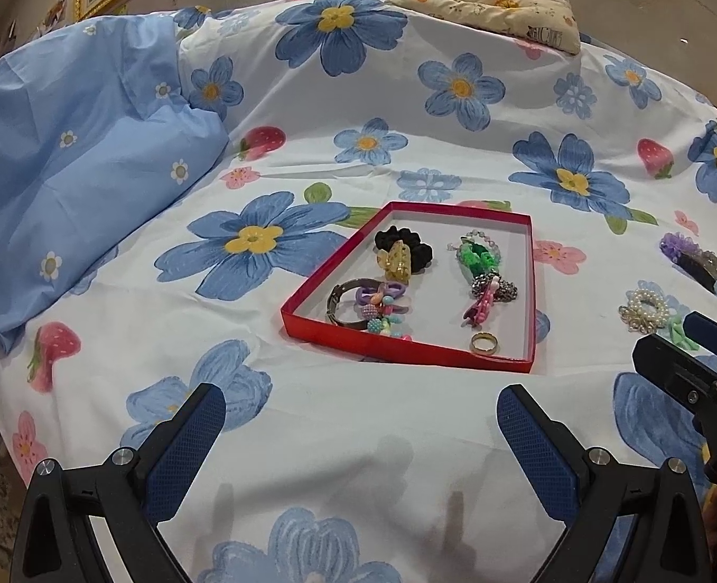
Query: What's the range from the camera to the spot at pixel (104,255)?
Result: approximately 42.0 cm
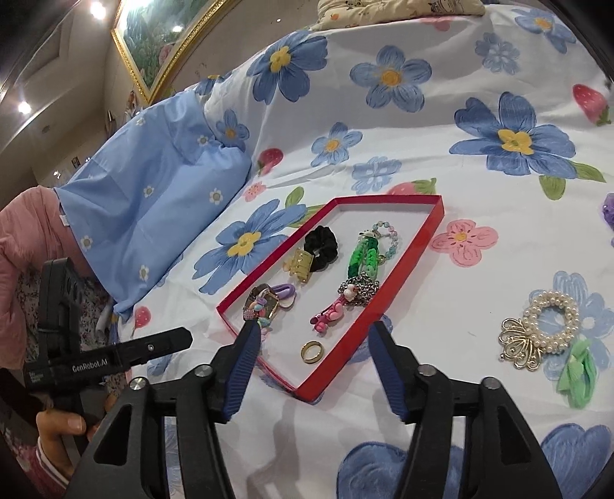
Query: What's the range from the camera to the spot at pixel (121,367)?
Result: approximately 10.3 cm
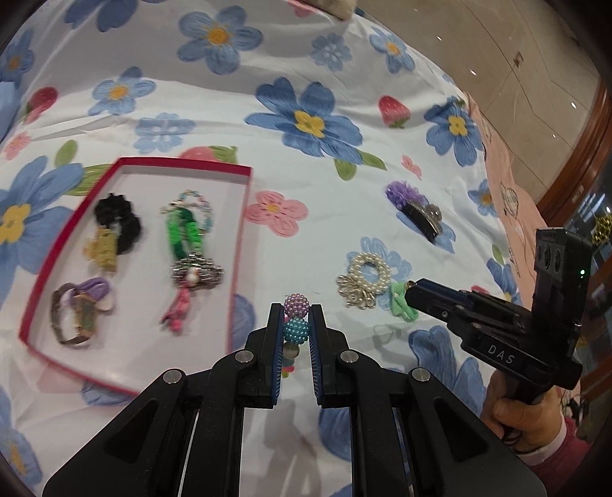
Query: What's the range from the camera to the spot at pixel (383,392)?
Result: approximately 6.0 cm
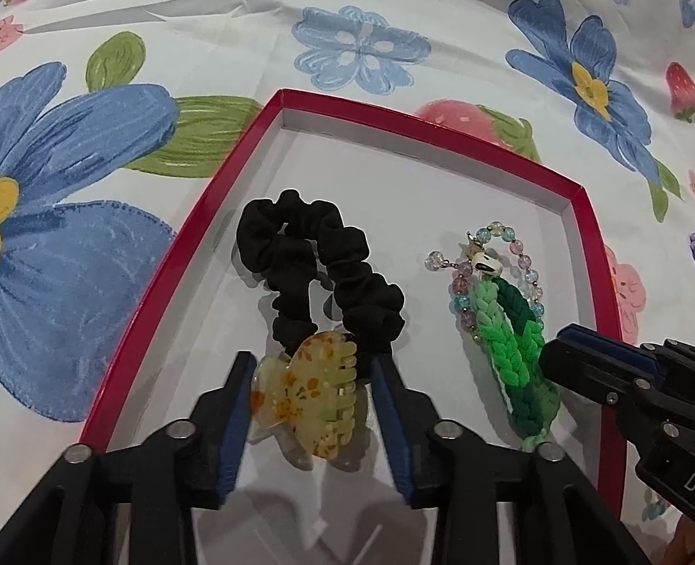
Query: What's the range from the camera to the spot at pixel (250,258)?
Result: approximately 14.3 cm
